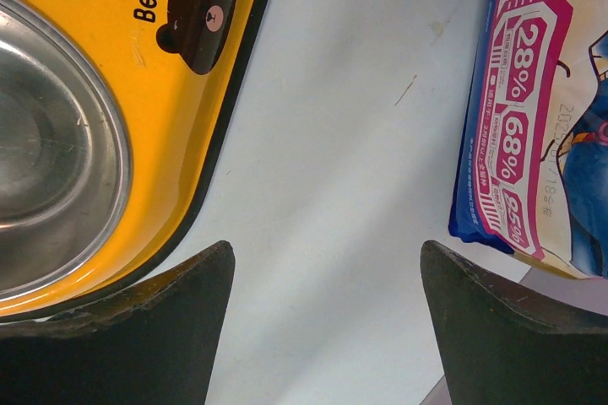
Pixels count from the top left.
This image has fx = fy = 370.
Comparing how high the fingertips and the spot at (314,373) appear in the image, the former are higher.
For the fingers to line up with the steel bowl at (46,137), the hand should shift 14.3 cm to the left.
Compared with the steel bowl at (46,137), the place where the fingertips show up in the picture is lower.
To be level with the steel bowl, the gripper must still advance 6.2 cm.
